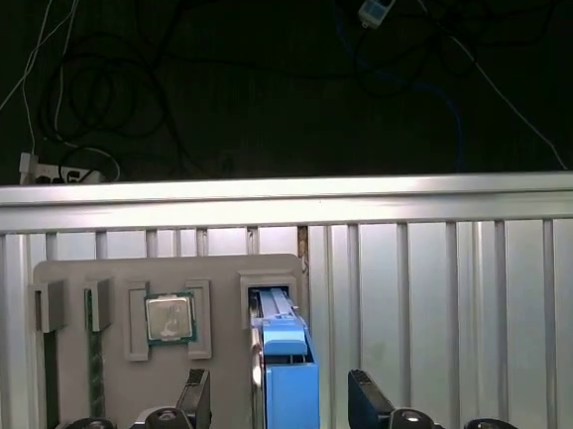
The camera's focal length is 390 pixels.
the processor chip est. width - 0.03m
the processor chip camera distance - 0.29m
